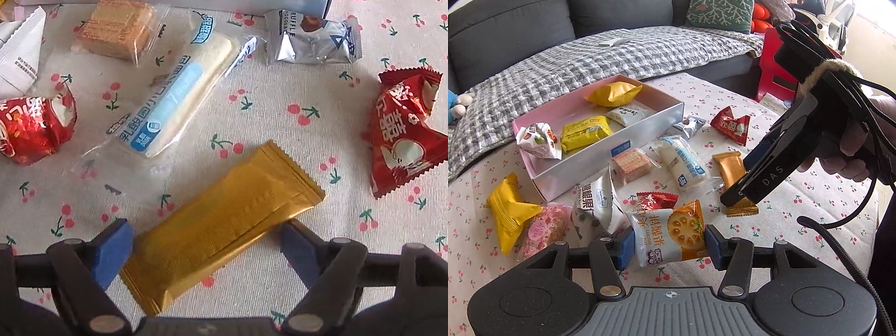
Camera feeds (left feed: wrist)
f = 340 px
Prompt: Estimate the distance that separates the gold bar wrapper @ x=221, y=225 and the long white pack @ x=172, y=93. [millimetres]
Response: 68 mm

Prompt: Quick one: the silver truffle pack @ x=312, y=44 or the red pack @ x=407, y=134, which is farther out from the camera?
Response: the silver truffle pack

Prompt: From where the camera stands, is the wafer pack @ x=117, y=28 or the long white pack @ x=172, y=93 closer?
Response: the long white pack

